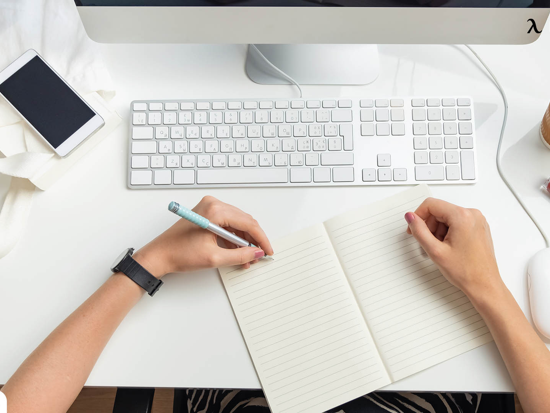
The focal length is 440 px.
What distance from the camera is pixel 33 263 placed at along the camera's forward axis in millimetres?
697

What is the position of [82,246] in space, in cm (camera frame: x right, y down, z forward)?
(-29, 6, 70)

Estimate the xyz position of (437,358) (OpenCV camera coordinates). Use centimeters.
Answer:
(23, 21, 60)

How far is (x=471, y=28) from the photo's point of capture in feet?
2.03

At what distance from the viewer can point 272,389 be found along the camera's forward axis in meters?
0.61

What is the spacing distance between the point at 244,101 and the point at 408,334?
44cm

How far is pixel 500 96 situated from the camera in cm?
72

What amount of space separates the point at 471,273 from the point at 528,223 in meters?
0.15

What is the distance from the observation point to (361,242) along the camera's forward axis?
25.9 inches

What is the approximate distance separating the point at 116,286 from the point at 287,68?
44 cm

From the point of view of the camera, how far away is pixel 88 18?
2.08 ft

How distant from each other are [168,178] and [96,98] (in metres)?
0.17

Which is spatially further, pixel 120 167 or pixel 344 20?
pixel 120 167

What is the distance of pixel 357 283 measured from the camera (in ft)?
2.10

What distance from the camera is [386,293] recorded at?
631 mm

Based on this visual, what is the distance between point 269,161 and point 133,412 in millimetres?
416

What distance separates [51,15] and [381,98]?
56 cm

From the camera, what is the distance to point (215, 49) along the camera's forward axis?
785mm

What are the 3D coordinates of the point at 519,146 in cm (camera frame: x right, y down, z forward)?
(40, -10, 69)
